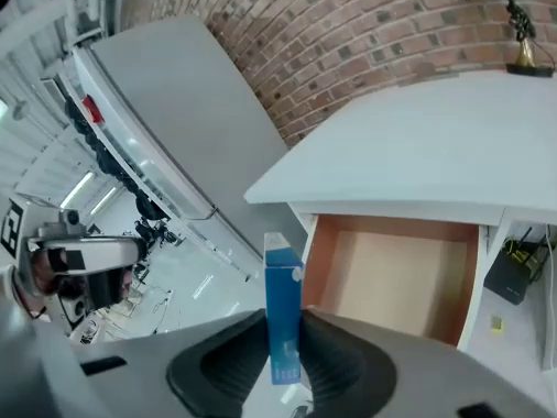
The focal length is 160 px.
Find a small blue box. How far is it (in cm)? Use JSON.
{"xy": [282, 277], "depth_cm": 9.1}
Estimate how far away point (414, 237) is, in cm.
27.3
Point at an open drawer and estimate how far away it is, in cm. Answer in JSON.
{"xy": [402, 282], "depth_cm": 26.5}
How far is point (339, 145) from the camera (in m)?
0.23
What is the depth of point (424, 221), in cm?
23.6
